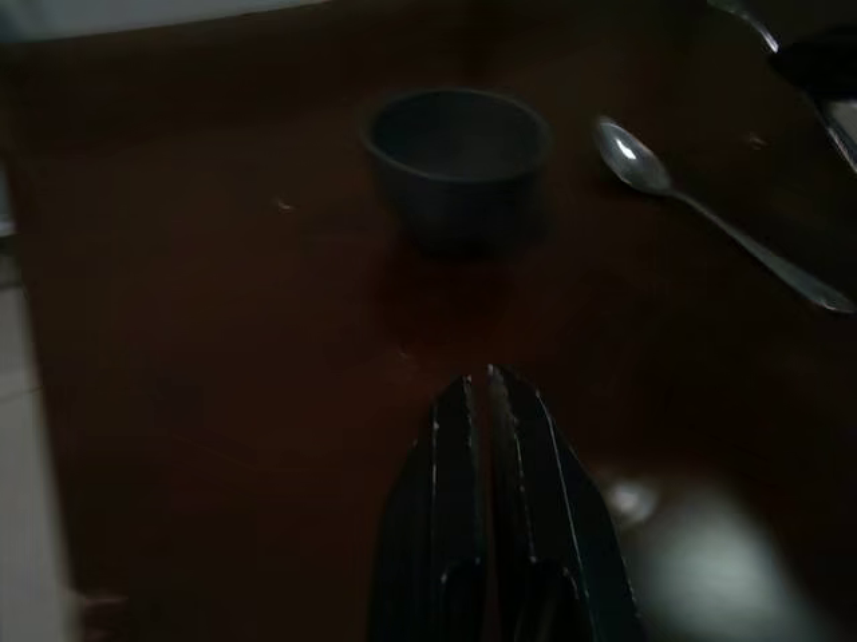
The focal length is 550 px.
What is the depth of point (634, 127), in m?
0.45
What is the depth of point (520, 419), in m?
0.08
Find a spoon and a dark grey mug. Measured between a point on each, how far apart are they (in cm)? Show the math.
Spoon: at (632, 161), depth ≈ 38.9 cm
Dark grey mug: at (459, 154), depth ≈ 34.1 cm
Difference in the image plane ≈ 12.5 cm
Depth difference = 38.9 - 34.1 = 4.8 cm
Straight-line distance = √(difference in the image plane² + depth difference²) = √(12.5² + 4.8²) = 13.4 cm
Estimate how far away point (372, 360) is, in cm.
28.0
